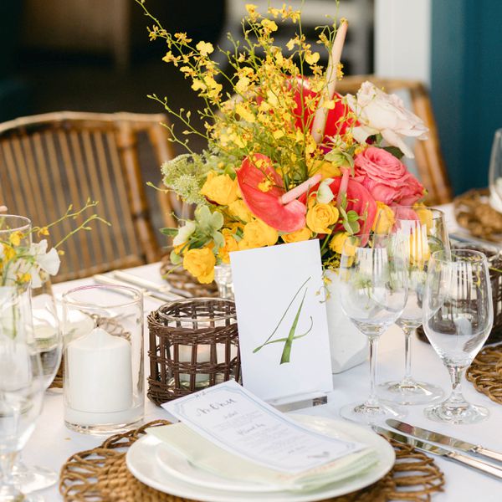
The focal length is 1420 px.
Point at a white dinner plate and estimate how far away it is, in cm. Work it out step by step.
Pixel: (206, 493)
Edge pixels: (135, 475), (394, 458)
Apparent span = sqrt((394 - 135)^2 + (475 - 458)^2) = 260 px
Real span ≈ 24.1 cm
Depth = focal length * real span / apparent span = 1420 * 24.1 / 260 = 131.6 cm
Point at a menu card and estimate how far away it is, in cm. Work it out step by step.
Pixel: (256, 429)
Edge pixels: (167, 402), (365, 448)
Apparent span = sqrt((365 - 167)^2 + (448 - 402)^2) = 203 px
Real span ≈ 19.7 cm
Depth = focal length * real span / apparent span = 1420 * 19.7 / 203 = 137.8 cm
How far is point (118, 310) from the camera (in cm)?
147.5
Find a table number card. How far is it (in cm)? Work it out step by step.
Pixel: (282, 320)
Edge pixels: (274, 247), (290, 401)
Apparent span = sqrt((290 - 274)^2 + (401 - 247)^2) = 155 px
Real span ≈ 17.2 cm
Depth = focal length * real span / apparent span = 1420 * 17.2 / 155 = 157.6 cm
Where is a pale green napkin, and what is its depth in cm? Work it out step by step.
Pixel: (252, 469)
Edge pixels: (146, 431), (376, 463)
Apparent span = sqrt((376 - 146)^2 + (463 - 431)^2) = 232 px
Real span ≈ 21.5 cm
Depth = focal length * real span / apparent span = 1420 * 21.5 / 232 = 131.6 cm
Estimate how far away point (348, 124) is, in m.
1.68
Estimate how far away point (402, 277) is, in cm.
149.5
